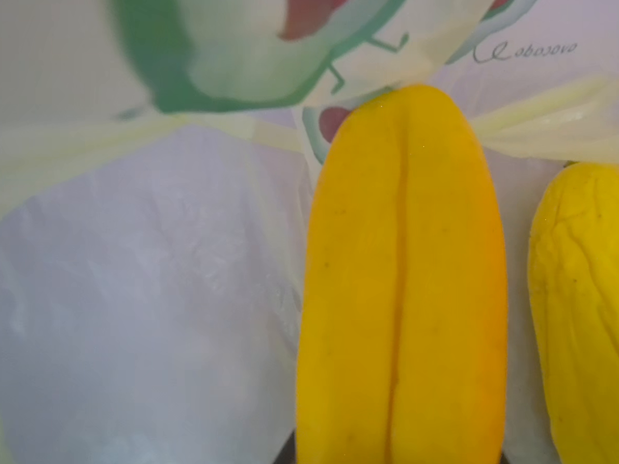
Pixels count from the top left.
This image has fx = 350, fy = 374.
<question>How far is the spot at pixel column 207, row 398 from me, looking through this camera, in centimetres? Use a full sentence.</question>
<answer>Measured from the camera, the spot at pixel column 207, row 398 is 21.1 cm away.</answer>
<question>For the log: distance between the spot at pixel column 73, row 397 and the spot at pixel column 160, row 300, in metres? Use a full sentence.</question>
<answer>Going straight from the spot at pixel column 73, row 397 to the spot at pixel column 160, row 300 covers 0.072 m.</answer>
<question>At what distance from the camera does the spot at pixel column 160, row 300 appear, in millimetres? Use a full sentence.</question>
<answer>The depth of the spot at pixel column 160, row 300 is 252 mm.</answer>
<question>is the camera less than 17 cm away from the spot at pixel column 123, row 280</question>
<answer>No.</answer>
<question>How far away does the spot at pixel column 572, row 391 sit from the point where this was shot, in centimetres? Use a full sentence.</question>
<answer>Relative to the camera, the spot at pixel column 572, row 391 sits at a depth of 10.7 cm.</answer>
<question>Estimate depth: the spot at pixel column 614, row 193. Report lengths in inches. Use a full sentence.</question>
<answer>The camera sees the spot at pixel column 614, row 193 at a depth of 4.5 in.</answer>
